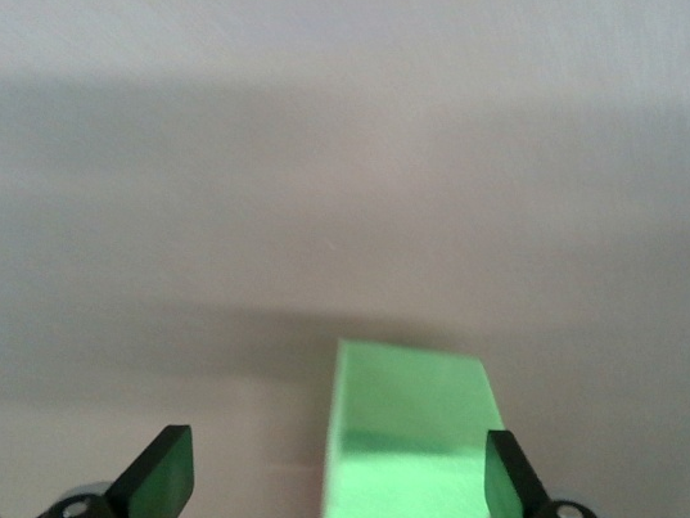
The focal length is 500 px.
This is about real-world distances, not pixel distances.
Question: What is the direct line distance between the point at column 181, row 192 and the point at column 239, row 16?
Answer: 67 millimeters.

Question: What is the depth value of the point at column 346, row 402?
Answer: 169 millimeters.

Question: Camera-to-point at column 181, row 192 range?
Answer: 196 millimeters.

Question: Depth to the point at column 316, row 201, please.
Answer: 192 millimeters.

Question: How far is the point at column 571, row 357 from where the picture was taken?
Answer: 206 millimeters.

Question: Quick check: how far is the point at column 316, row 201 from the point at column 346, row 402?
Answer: 76 millimeters.

